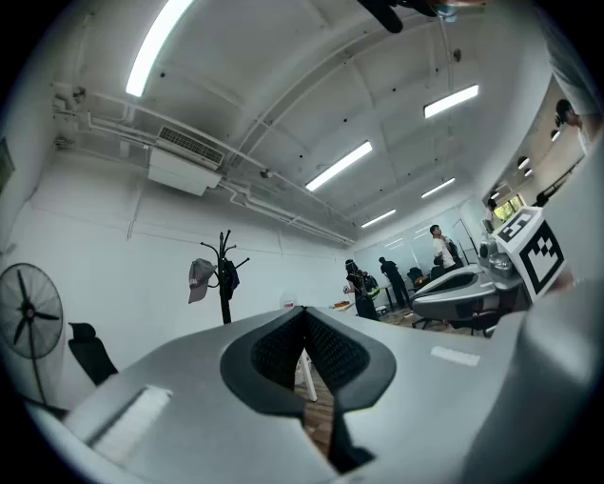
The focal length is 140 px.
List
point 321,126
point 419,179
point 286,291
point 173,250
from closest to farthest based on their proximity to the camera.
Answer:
point 173,250, point 321,126, point 286,291, point 419,179

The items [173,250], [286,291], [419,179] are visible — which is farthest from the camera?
[419,179]

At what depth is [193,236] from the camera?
5.675ft

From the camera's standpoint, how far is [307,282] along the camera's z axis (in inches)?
127.33

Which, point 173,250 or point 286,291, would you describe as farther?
point 286,291

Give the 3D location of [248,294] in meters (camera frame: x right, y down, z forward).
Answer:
(-0.817, 0.812, 2.063)

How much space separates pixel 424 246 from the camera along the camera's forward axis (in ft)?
12.913

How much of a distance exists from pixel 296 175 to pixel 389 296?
4466 millimetres

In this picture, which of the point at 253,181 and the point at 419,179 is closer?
the point at 253,181

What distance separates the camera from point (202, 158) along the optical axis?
1376mm

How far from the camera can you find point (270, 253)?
2.738m

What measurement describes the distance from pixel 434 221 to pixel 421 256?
1.288 m

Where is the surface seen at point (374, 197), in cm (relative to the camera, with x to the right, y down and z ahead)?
(243.0, -148.7, 439.1)

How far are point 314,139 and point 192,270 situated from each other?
8.502ft

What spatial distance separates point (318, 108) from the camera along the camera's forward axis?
1664 millimetres

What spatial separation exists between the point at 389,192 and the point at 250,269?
468.4cm

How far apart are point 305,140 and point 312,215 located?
204.0cm

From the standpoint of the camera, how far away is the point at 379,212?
5.058m

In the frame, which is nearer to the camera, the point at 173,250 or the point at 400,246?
the point at 173,250

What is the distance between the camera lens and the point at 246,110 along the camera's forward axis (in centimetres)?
137.5

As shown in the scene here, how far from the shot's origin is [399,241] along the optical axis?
450.4 centimetres

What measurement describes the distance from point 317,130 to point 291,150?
56.6 cm

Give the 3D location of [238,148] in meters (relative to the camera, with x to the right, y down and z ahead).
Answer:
(-0.907, -1.324, 1.716)
